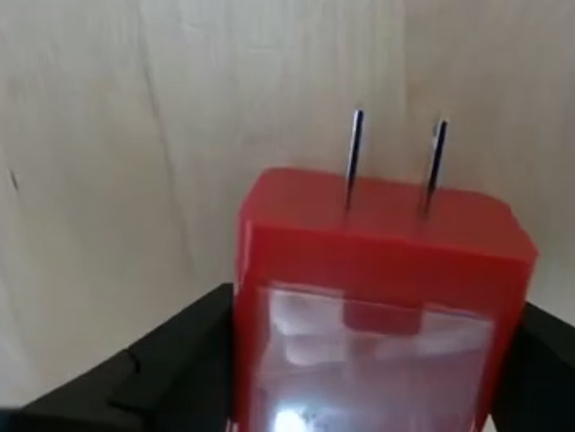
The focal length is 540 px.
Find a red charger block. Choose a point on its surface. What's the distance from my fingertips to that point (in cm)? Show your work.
Where the fingertips would meet: pixel (354, 308), depth: about 11.0 cm
Red charger block: pixel (383, 284), depth: about 8.2 cm
Forward = object depth - fingertip depth = 8.2 - 11.0 = -2.8 cm
Right of the fingertips: about 0.2 cm
Down from the fingertips: about -0.8 cm
Distance = sqrt(forward^2 + right^2 + down^2) = sqrt((-2.8)^2 + 0.2^2 + (-0.8)^2) = 2.9 cm
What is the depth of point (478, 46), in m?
0.093
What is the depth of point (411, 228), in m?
0.084
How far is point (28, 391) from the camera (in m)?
0.132
